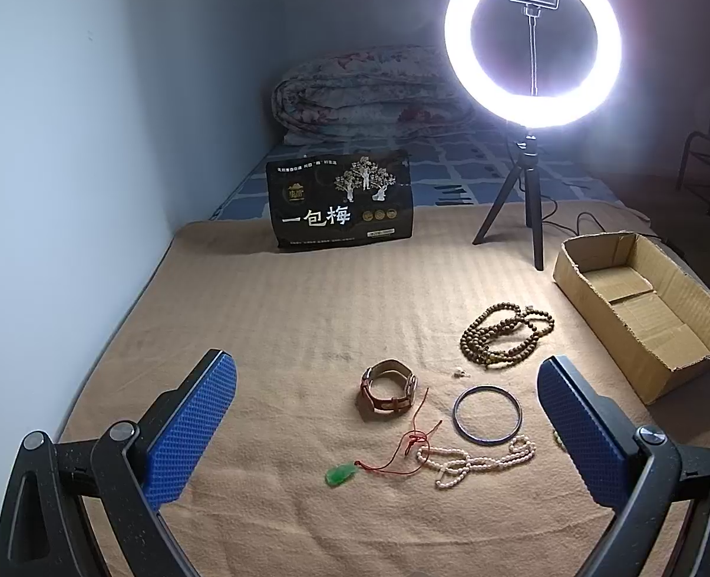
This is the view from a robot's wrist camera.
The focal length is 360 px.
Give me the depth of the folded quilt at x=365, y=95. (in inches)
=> About 42.4 in
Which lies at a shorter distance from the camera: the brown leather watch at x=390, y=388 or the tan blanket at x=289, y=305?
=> The brown leather watch
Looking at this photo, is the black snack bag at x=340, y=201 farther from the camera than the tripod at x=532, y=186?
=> Yep
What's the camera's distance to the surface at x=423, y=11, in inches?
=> About 45.2 in
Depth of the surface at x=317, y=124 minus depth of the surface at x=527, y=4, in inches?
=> About 31.7 in
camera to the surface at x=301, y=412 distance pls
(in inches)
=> About 13.9 in
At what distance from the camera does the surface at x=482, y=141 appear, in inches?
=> About 42.2 in
